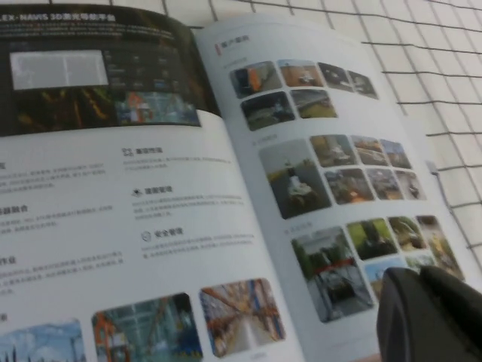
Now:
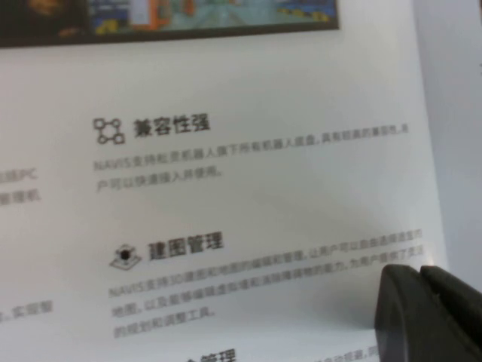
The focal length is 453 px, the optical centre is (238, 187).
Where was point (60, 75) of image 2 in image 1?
[110, 136]
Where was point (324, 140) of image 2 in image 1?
[206, 157]
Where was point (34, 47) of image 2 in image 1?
[101, 127]
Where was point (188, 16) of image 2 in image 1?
[150, 118]
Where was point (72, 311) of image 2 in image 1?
[119, 210]
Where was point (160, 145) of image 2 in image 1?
[145, 156]
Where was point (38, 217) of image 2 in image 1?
[105, 179]
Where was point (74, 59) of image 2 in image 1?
[114, 131]
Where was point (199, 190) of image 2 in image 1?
[161, 171]
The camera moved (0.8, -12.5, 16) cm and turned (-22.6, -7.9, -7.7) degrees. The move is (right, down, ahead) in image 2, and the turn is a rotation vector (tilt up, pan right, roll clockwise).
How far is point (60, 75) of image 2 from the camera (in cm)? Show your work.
Same point in image 1: (110, 136)
Lens distortion: small
Corrected for the turn = (110, 136) rotated by (22.6, 7.9, 7.7) degrees = (185, -75)
Shift in y = -75 - 75 = -150 px
Pixels from centre = -75 - 187 = -262 px
Depth = (focal length · move down - pixels from centre · move ahead) / shift = (453 · (-12.5) - (-262) · 16) / (-150) = (-5662.5 - (-4192)) / (-150) = -1470.5 / (-150) = 9.8 cm
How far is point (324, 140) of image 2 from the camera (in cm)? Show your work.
Same point in image 1: (206, 157)
Lens distortion: small
Corrected for the turn = (206, 157) rotated by (22.6, 7.9, 7.7) degrees = (287, -38)
Shift in y = -38 - 140 = -178 px
Pixels from centre = -38 - 187 = -225 px
Depth = (focal length · move down - pixels from centre · move ahead) / shift = (453 · (-12.5) - (-225) · 16) / (-178) = (-5662.5 - (-3600)) / (-178) = -2062.5 / (-178) = 11.6 cm
